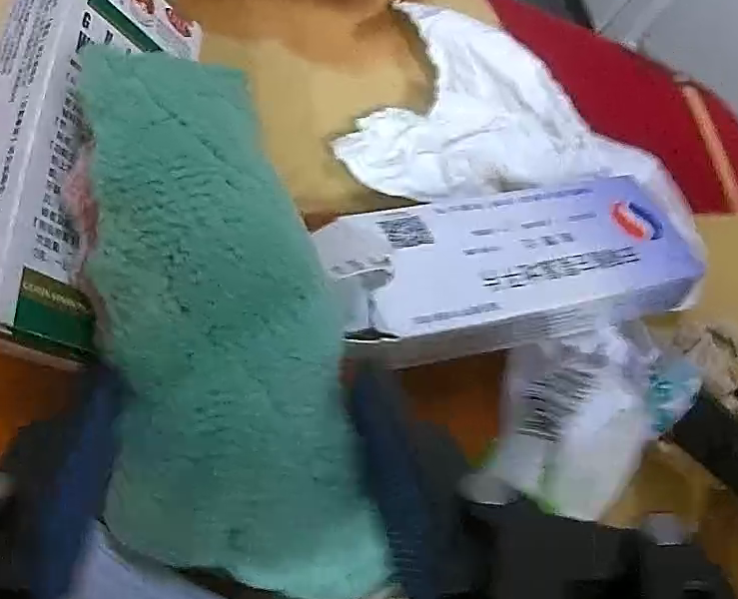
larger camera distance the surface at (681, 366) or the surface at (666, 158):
The surface at (666, 158)
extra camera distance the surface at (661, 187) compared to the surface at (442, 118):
4.3 centimetres
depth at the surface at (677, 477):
20.8 centimetres
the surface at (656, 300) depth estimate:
17.4 centimetres
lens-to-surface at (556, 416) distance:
16.3 centimetres
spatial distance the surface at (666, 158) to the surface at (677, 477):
14.3 centimetres
